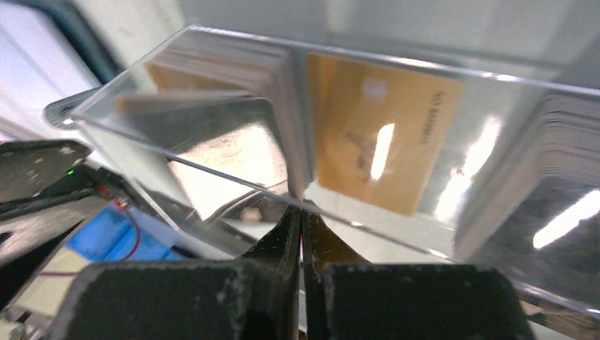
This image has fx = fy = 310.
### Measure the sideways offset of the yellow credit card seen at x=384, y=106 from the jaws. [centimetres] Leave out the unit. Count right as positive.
3.1

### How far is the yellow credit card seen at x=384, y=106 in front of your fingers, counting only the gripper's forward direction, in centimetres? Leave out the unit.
1.0

